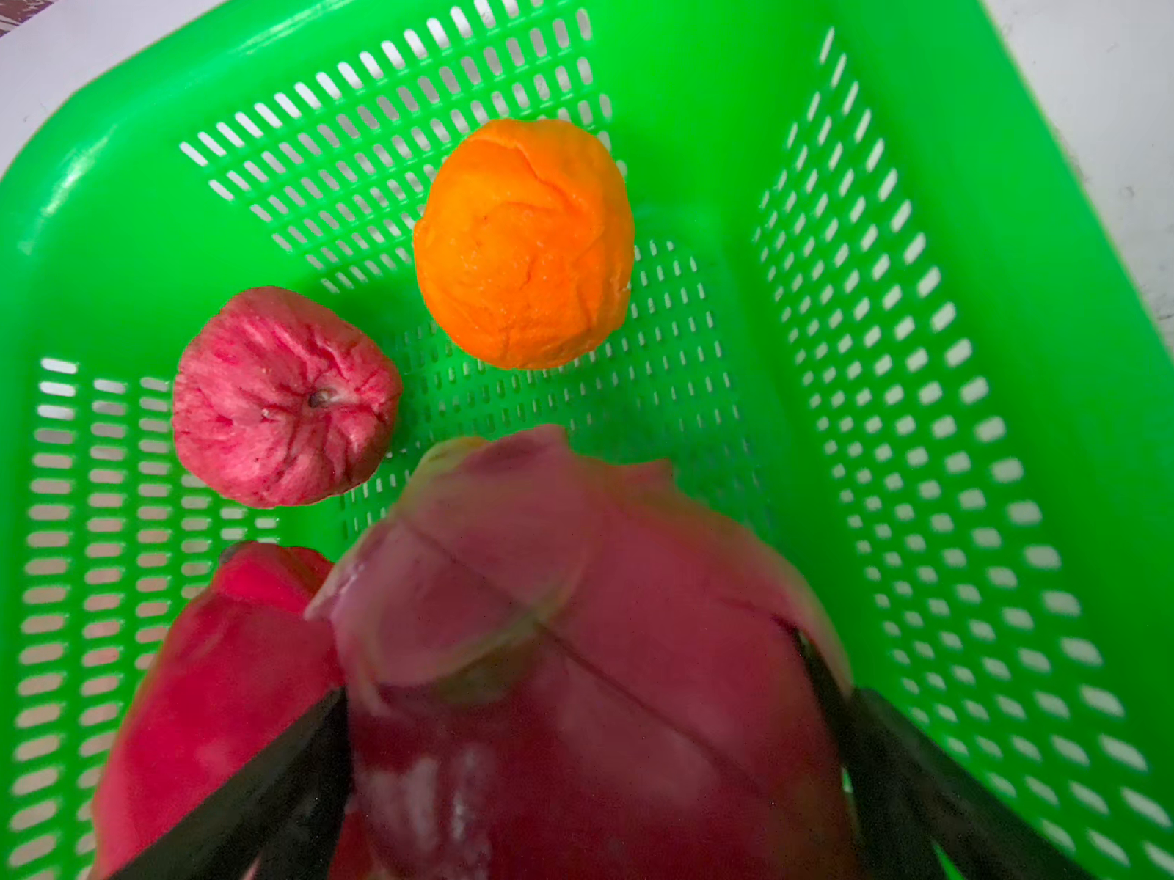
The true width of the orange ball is 2.5 in.
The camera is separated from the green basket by 4.7 in.
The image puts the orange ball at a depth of 5.3 in.
